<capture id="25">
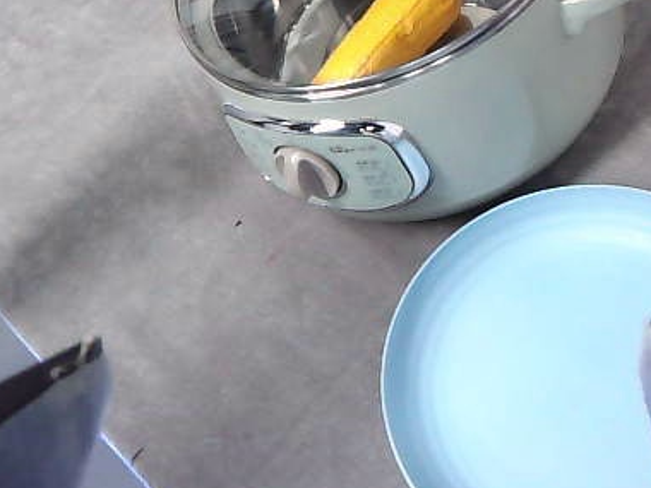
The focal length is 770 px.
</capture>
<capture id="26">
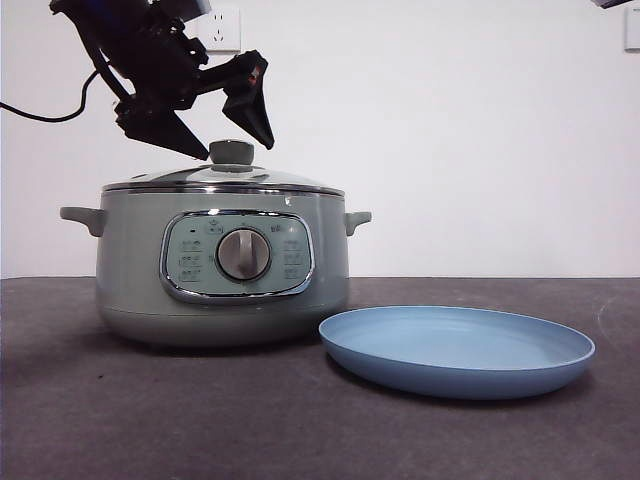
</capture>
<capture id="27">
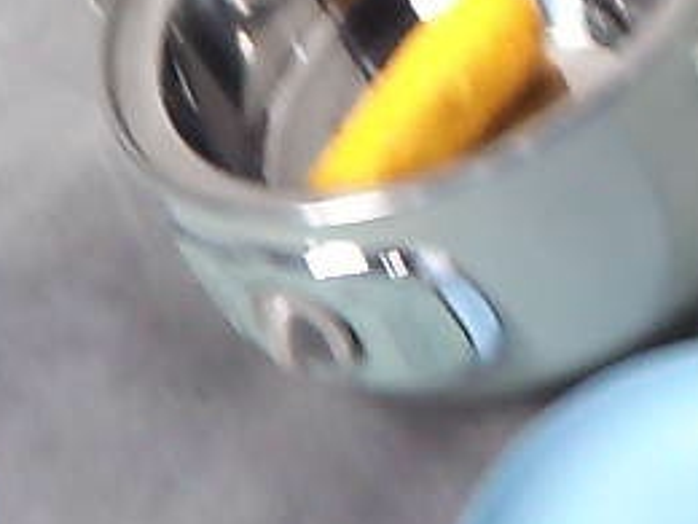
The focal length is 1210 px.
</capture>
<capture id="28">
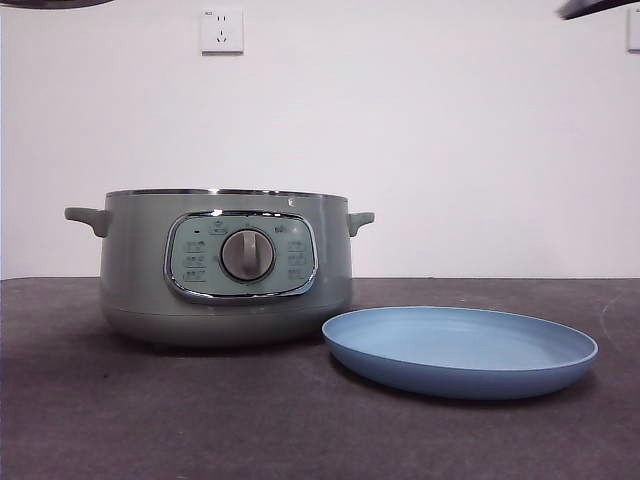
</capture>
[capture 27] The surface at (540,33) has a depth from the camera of 46.2 cm.
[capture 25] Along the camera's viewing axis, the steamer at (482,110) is 37.2 cm out.
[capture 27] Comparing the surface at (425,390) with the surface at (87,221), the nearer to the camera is the surface at (425,390).
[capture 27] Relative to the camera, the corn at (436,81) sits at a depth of 44.4 cm.
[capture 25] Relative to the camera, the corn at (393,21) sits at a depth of 44.5 cm.
